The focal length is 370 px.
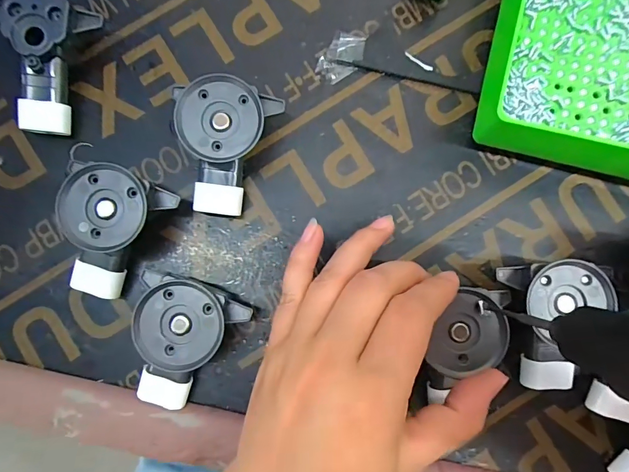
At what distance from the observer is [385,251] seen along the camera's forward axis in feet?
0.684

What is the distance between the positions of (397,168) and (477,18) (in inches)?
3.94

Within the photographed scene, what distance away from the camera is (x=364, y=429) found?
0.126 meters

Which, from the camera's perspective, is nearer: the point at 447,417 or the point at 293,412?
the point at 293,412

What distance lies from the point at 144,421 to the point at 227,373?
0.048 metres

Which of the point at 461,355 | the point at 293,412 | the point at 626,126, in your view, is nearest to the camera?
the point at 293,412

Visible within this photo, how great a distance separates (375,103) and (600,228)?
0.477 ft

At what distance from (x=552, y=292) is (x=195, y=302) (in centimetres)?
17.4

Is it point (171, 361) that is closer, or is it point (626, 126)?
point (171, 361)

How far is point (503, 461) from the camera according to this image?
0.197m

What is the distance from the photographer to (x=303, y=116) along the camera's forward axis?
0.218 metres

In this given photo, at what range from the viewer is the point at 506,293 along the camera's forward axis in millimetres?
190

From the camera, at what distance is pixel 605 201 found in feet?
0.712

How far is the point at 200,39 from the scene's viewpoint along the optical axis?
0.727 feet

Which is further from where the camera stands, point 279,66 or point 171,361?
point 279,66

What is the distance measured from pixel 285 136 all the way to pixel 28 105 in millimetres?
137

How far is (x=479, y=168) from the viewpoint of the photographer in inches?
8.53

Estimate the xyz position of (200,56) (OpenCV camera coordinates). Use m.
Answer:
(-0.065, -0.103, 0.220)

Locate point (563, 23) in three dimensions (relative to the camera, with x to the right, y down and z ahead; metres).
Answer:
(0.136, -0.115, 0.214)

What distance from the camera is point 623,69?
0.212 meters

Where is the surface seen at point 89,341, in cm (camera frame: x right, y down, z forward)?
(-12.4, 5.8, 20.0)

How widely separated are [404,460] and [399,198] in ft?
0.429

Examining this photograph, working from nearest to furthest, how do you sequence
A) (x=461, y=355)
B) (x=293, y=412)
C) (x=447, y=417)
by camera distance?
(x=293, y=412), (x=447, y=417), (x=461, y=355)
